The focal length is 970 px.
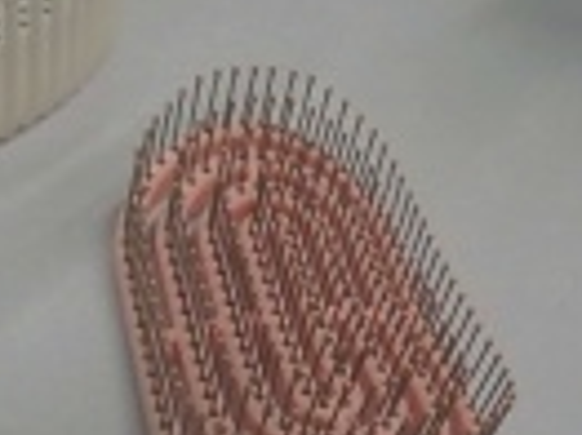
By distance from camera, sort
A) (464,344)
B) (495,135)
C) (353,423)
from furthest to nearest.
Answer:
(495,135)
(464,344)
(353,423)

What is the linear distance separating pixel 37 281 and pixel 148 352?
39 millimetres

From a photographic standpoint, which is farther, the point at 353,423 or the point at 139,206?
the point at 139,206

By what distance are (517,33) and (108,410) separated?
23.4cm

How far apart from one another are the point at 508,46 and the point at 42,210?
191 millimetres

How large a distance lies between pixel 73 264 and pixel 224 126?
52mm

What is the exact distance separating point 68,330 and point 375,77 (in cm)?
15.2

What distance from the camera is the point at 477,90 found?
0.33m

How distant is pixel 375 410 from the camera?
0.20 m

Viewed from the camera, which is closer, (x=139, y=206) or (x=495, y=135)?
(x=139, y=206)

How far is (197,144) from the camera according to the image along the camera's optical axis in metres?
0.24

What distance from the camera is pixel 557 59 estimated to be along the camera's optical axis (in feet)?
1.17

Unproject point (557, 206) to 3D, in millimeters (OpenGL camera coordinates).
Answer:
(80, 3, -288)

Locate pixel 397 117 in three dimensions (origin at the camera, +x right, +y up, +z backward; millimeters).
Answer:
(34, 31, -311)

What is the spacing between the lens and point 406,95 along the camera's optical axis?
32.3cm

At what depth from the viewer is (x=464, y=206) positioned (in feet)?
0.92

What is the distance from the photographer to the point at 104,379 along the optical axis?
0.21m

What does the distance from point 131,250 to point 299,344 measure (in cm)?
5.0

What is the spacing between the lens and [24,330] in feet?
0.71

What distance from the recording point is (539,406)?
22.4 cm

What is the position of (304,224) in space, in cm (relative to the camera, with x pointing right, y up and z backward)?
(0.3, -0.2, -24.1)

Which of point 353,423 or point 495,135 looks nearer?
point 353,423

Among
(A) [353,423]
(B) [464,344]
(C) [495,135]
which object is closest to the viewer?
(A) [353,423]
